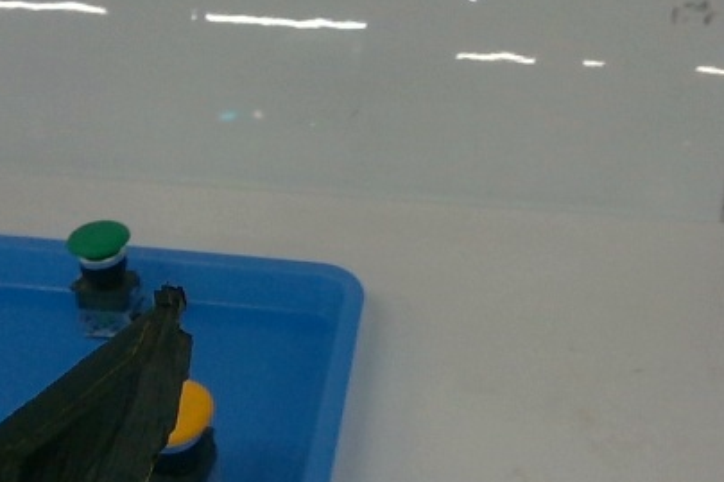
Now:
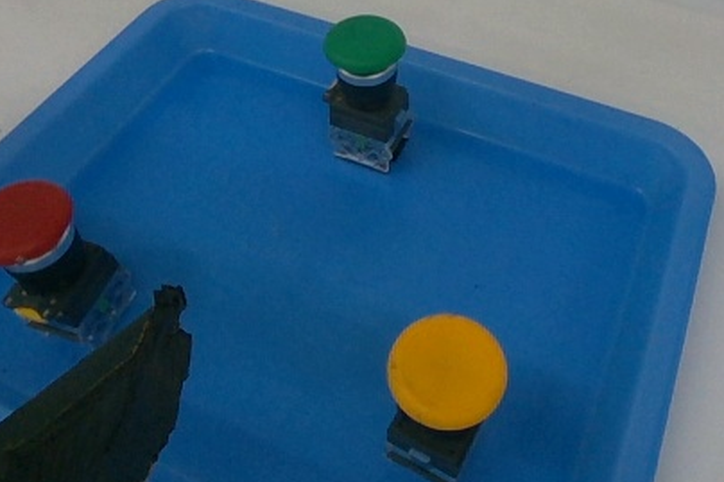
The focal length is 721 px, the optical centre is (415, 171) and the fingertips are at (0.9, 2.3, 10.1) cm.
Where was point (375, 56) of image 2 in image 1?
[107, 244]
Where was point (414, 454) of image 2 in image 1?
out of view
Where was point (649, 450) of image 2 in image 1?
[327, 460]
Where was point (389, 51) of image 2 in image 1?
[118, 239]
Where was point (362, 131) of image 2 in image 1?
[105, 307]
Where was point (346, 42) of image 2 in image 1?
[84, 237]
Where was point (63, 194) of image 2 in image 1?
out of view
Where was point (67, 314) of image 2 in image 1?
out of view
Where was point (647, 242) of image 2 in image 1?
[327, 343]
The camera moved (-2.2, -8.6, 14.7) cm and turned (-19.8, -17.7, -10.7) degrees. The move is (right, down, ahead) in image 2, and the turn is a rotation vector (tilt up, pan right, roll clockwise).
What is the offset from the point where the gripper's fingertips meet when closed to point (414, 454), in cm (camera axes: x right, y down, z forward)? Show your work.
Same point in image 1: out of view, so can't triangulate
Estimated depth ≈ 25.9 cm
Right of the camera = (x − centre x) × depth ÷ focal length = (414 − 415) × 25.9 ÷ 721 = 0.0 cm
Down from the camera = (y − centre y) × depth ÷ focal length = (454 − 171) × 25.9 ÷ 721 = 10.2 cm
From the fingertips = (right, down, depth) − fingertips = (0.0, 10.2, 25.9) − (0.9, 2.3, 10.1) = (-0.9, 7.9, 15.8) cm
Between the fingers? no
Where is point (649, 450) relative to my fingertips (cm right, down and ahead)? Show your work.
Same point in image 1: (327, 460)
Lens distortion: small
With the camera's turn undone = (327, 460) rotated by (19.8, 17.7, 10.7) degrees = (525, 197)
Parallax in y = 197 − 450 = -253 px
Pixels from centre = 197 − 171 = 26 px
Depth = (focal length × move down − pixels from centre × move ahead) ÷ parallax = (721 × (-8.6) − 26 × 14.7) ÷ (-253) = (-6200.6 − 382.2) ÷ (-253) = -6582.8 ÷ (-253) = 26.0 cm
Right of the camera = (x − centre x) × depth ÷ focal length = (649 − 415) × 26.0 ÷ 721 = 8.4 cm
Down from the camera = (y − centre y) × depth ÷ focal length = (450 − 171) × 26.0 ÷ 721 = 10.1 cm
From the fingertips = (right, down, depth) − fingertips = (8.4, 10.1, 26.0) − (0.9, 2.3, 10.1) = (7.5, 7.8, 15.9) cm
Between the fingers? no
